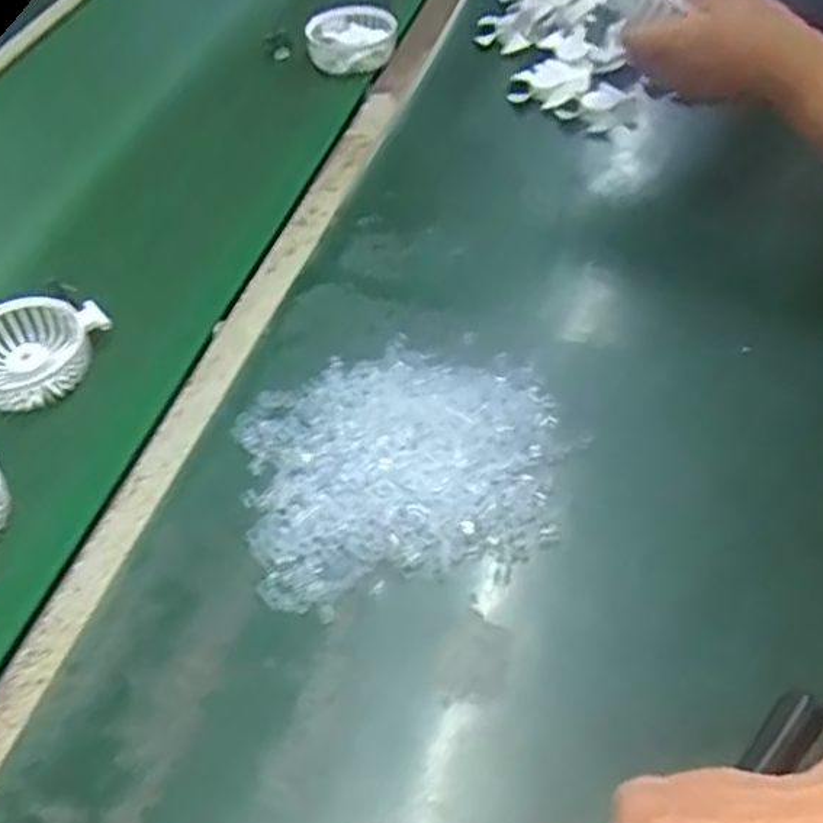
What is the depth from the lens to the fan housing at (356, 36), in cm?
82.0
